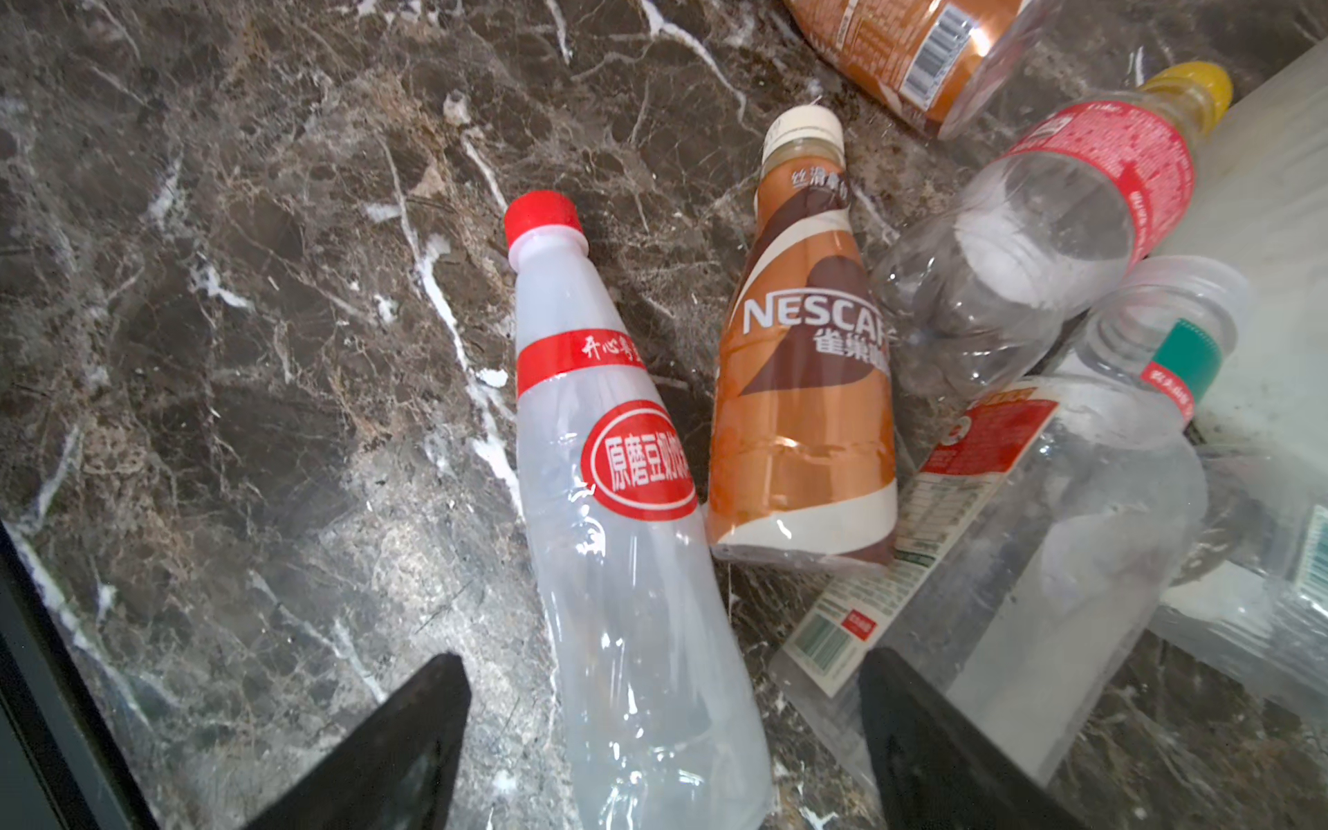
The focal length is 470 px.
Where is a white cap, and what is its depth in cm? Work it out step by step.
Location: (809, 122)
Endpoints: (765, 136), (841, 126)
Apparent size = √((841 - 765)² + (136 - 126)²) = 77 px
Actual size ≈ 2.9 cm
Distance = focal length × actual size / apparent size = 470 × 2.9 / 77 = 17.7 cm
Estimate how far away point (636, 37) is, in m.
0.221
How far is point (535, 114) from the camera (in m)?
0.212
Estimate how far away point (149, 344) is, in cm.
19.0
